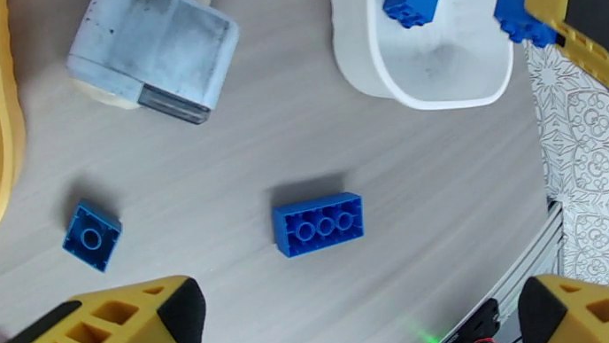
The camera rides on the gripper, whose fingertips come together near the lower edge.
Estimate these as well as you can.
Q: How far must I push the gripper forward so the fingertips line up with the small blue brick at pixel (314, 225)? Round it. Don't use digits.
A: Thirteen centimetres
Q: right of the claw: the small blue brick at pixel (314, 225)?
A: No
